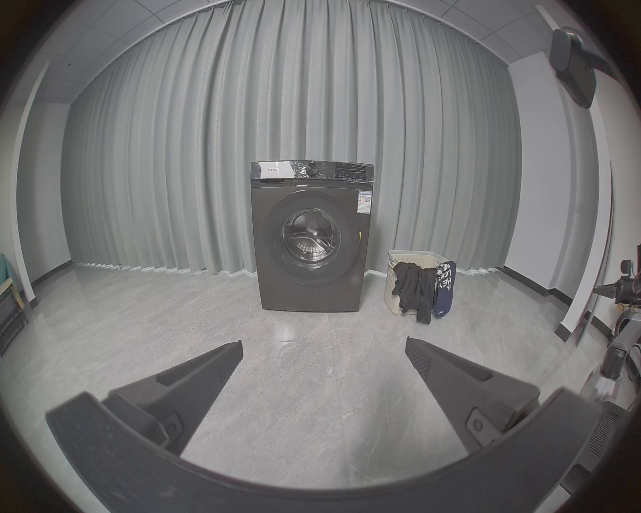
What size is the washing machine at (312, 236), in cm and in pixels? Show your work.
True size ≈ 57.9 cm
Edges: (253, 236), (368, 236)
Size in pixels = 368 - 253 = 115 px
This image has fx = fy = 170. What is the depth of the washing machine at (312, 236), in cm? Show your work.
Depth = focal length × true size / size in pixels = 170 × 57.9 / 115 = 85.6 cm
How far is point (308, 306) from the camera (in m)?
0.99
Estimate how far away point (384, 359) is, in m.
0.70
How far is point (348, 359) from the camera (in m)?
0.71
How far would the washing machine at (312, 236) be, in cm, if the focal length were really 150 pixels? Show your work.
Depth = focal length × true size / size in pixels = 150 × 57.9 / 115 = 75.5 cm
